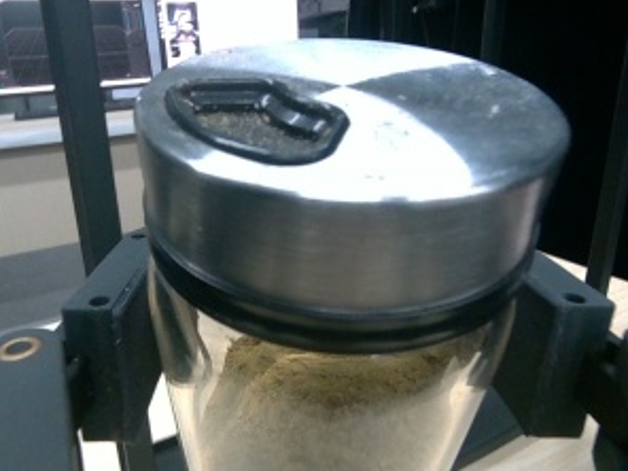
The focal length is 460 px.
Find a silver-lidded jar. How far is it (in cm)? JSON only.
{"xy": [351, 160], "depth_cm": 5.5}
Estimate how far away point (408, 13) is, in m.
1.154
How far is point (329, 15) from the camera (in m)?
4.227
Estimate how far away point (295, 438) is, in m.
0.068
